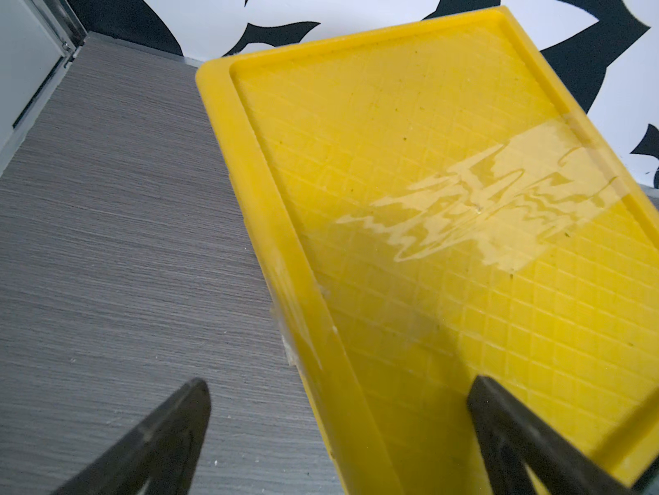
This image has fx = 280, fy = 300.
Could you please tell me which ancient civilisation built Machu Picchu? Machu Picchu was built by the Inca civilisation in the 15th century.
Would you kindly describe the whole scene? A shallow yellow tray with a raised rim and a grid-textured base lies on a grey surface with a fine streaked grain. Shiny reflections show on the tray, and two dark gripper fingers reach in from the bottom of the view. Behind it is a white backdrop with bold black shapes, and a pale panel is partly visible in the top left corner.
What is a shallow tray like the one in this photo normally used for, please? It is normally used for holding or carrying small items together.
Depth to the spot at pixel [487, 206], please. The camera is 116 mm from the spot at pixel [487, 206].
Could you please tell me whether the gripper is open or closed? It is open.
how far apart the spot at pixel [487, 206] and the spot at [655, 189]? Roughly 660 mm.
